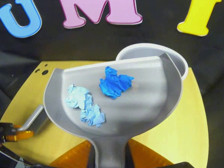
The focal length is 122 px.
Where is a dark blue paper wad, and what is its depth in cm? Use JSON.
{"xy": [115, 83], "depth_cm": 18.7}
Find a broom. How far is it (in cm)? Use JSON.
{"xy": [34, 119], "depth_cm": 33.8}
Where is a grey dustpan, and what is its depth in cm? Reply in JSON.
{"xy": [144, 98], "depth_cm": 17.1}
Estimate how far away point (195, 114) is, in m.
0.415
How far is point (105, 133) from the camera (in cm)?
15.6
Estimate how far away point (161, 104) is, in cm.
16.0
